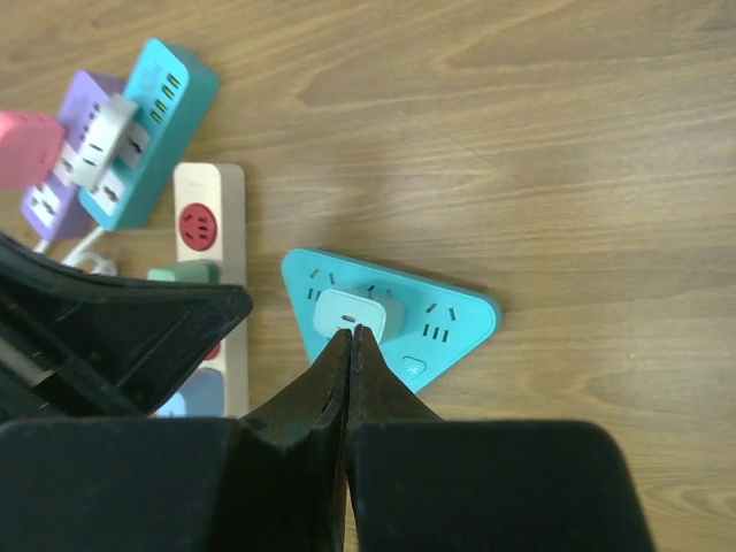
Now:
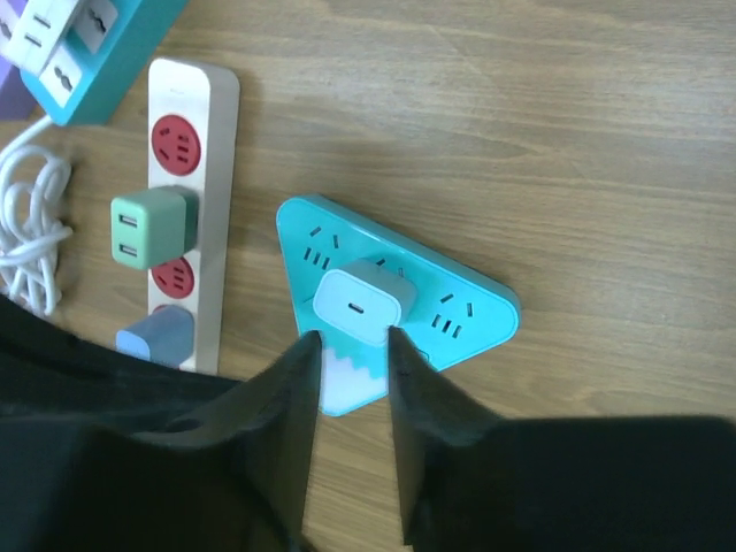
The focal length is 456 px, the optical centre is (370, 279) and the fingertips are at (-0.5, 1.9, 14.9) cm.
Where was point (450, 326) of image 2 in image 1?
[438, 332]
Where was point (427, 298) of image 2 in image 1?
[414, 311]
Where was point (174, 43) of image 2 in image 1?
[192, 153]
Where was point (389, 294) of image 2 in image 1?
[373, 302]
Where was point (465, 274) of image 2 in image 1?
[444, 285]
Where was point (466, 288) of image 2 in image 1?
[446, 295]
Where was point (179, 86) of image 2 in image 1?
[197, 180]
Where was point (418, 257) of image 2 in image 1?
[400, 277]
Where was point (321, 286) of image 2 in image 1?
[318, 306]
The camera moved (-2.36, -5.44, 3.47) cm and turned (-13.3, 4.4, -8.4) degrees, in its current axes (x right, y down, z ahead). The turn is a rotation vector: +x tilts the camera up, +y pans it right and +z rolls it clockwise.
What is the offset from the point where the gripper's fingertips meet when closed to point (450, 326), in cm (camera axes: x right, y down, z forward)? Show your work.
In image 1: (438, 332)
Lens distortion: small
Without the rotation = (438, 332) rotated by (13.3, -4.4, 8.4) degrees = (402, 233)
Parallax in y = 233 - 326 = -93 px
Pixels from centre = 233 - 279 = -46 px
Depth = (focal length × move down - pixels from centre × move ahead) / parallax = (456 × (-5.44) - (-46) × 3.47) / (-93) = (-2480.64 - (-159.62)) / (-93) = -2321.02 / (-93) = 25.0 cm
Right of the camera = (x - centre x) × depth / focal length = (450 - 370) × 25.0 / 456 = 4.4 cm
Down from the camera = (y - centre y) × depth / focal length = (326 - 279) × 25.0 / 456 = 2.6 cm
From the fingertips = (right, down, depth) - fingertips = (4.4, 2.6, 25.0) - (-0.5, 1.9, 14.9) = (4.9, 0.7, 10.1) cm
Would the fingertips close on that exact spot? no
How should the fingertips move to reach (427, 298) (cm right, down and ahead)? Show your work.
In image 1: (414, 311)
Lens distortion: small
Without the rotation = (414, 311) rotated by (13.3, -4.4, 8.4) degrees = (382, 208)
Parallax in y = 208 - 298 = -90 px
Pixels from centre = 208 - 279 = -71 px
Depth = (focal length × move down - pixels from centre × move ahead) / parallax = (456 × (-5.44) - (-71) × 3.47) / (-90) = (-2480.64 - (-246.37)) / (-90) = -2234.27 / (-90) = 24.8 cm
Right of the camera = (x - centre x) × depth / focal length = (427 - 370) × 24.8 / 456 = 3.1 cm
Down from the camera = (y - centre y) × depth / focal length = (298 - 279) × 24.8 / 456 = 1.0 cm
From the fingertips = (right, down, depth) - fingertips = (3.1, 1.0, 24.8) - (-0.5, 1.9, 14.9) = (3.6, -0.9, 9.9) cm
Would the fingertips close on that exact spot? no
